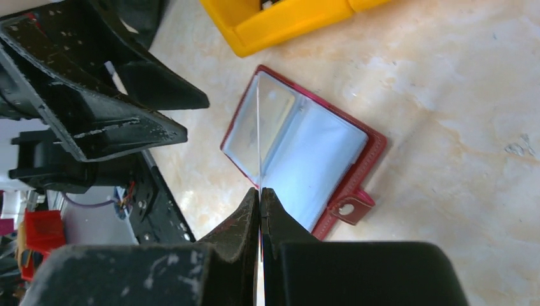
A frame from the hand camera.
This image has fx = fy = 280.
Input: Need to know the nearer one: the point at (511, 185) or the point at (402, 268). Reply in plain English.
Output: That's the point at (402, 268).
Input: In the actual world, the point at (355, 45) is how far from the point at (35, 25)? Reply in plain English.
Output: 219 mm
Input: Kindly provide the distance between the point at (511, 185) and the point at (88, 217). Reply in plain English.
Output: I'd say 747 mm.
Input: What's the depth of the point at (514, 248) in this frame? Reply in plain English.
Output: Around 143 mm.
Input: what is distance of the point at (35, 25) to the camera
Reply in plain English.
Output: Approximately 172 mm.
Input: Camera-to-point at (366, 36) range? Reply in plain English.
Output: I'd say 210 mm.
